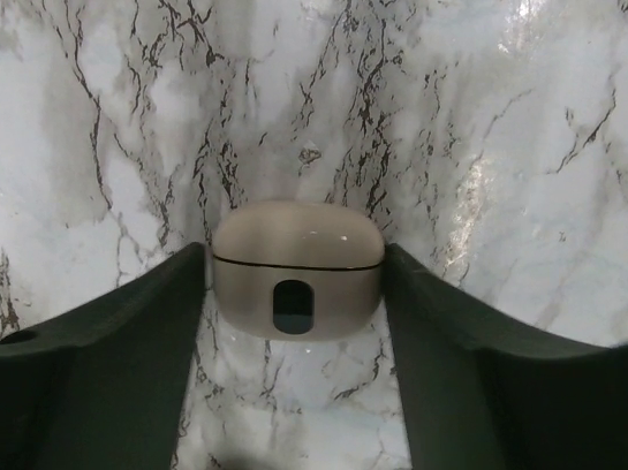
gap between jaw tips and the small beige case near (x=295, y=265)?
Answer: 1.9 centimetres
